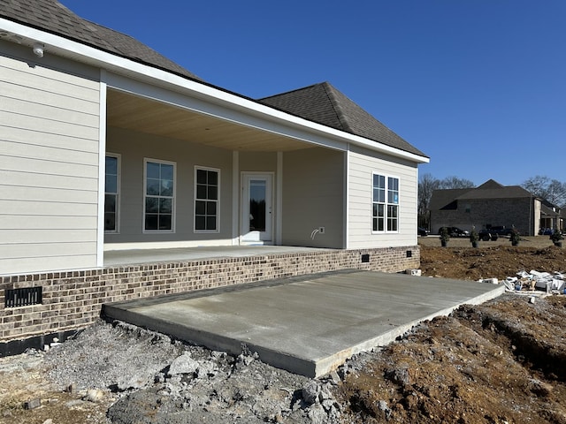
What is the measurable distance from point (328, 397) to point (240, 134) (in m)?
6.59

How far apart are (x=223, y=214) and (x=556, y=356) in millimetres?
7594

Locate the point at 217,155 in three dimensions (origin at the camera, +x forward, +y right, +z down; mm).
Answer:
(10180, -1587, -1392)

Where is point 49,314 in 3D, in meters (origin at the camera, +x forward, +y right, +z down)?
(4.46, -2.49, 1.10)

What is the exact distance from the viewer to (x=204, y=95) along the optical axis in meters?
6.31

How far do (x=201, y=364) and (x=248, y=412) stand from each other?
2.90 feet

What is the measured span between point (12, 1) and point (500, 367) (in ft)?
20.7

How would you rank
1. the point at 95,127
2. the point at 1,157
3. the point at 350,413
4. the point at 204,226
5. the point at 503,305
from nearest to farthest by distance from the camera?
the point at 350,413 → the point at 1,157 → the point at 95,127 → the point at 503,305 → the point at 204,226

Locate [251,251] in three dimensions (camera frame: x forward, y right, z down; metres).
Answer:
(8.53, -0.64, 0.80)

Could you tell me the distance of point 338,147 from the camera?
9.41m

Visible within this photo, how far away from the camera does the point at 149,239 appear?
873 cm

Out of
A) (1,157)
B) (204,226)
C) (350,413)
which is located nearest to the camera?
(350,413)

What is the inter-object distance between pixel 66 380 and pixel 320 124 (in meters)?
6.49

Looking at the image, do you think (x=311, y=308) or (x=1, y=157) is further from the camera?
(x=311, y=308)

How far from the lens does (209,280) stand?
6398mm

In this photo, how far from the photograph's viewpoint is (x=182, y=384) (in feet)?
10.2

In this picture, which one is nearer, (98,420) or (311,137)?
(98,420)

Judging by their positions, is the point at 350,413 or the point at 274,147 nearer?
the point at 350,413

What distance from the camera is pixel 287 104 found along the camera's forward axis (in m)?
12.5

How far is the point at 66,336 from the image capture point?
455 cm

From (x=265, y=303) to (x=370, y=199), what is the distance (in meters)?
5.77

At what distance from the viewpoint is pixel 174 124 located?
25.4 feet

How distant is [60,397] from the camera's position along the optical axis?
10.2 feet
